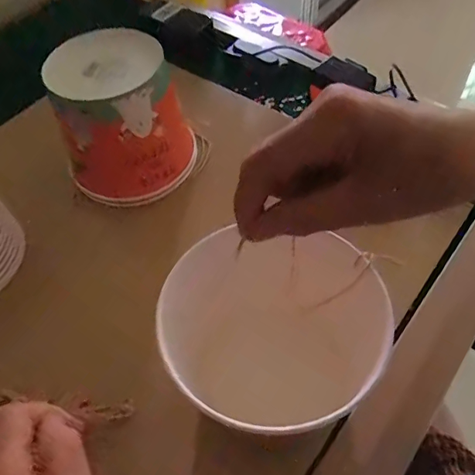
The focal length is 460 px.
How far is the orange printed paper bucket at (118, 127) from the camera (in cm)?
54.8
